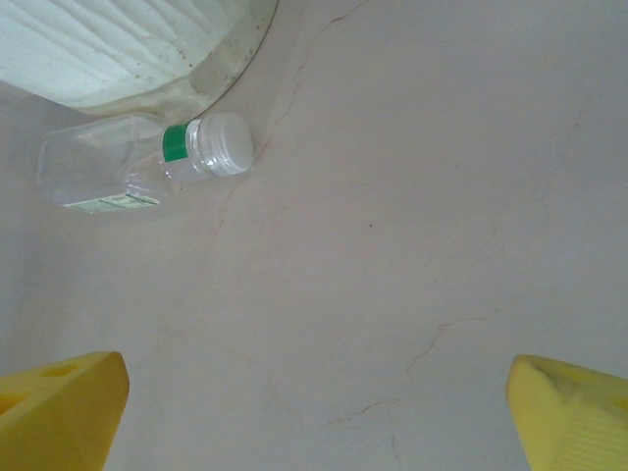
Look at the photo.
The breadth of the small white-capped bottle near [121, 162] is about 0.06 meters.
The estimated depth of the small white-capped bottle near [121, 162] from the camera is 0.26 meters.
